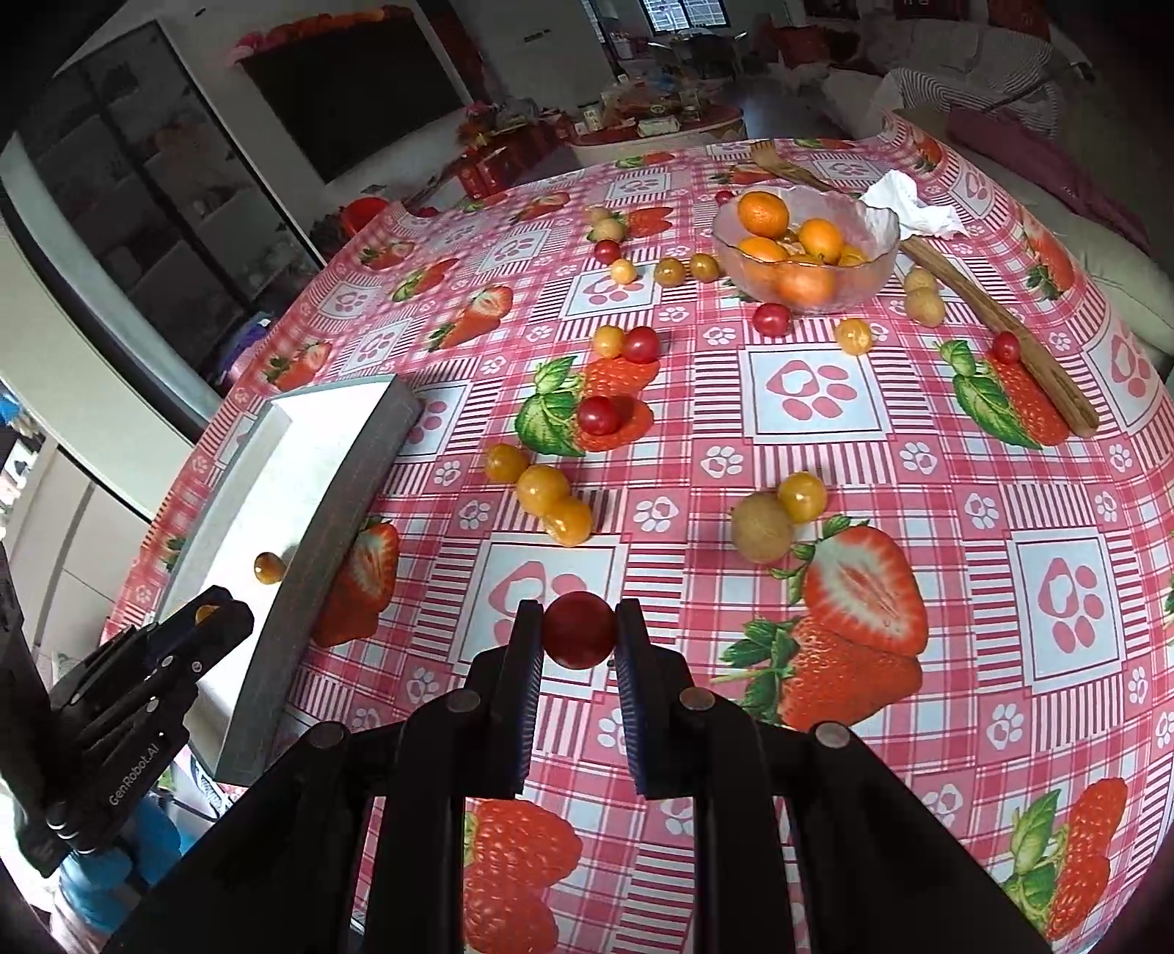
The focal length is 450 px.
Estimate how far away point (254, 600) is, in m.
0.265
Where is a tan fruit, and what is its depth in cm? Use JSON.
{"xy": [764, 531], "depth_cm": 15.7}
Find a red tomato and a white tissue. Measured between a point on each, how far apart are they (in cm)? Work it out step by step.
Red tomato: pixel (577, 624), depth ~ 11.3 cm
White tissue: pixel (894, 194), depth ~ 22.1 cm
Gap across the image ~ 36.6 cm
Depth gap = 22.1 - 11.3 = 10.8 cm
Straight-line distance = sqrt(gap across the image**2 + depth gap**2) = sqrt(36.6**2 + 10.8**2) = 38.2 cm
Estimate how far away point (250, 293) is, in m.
1.397
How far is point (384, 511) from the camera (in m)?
0.266
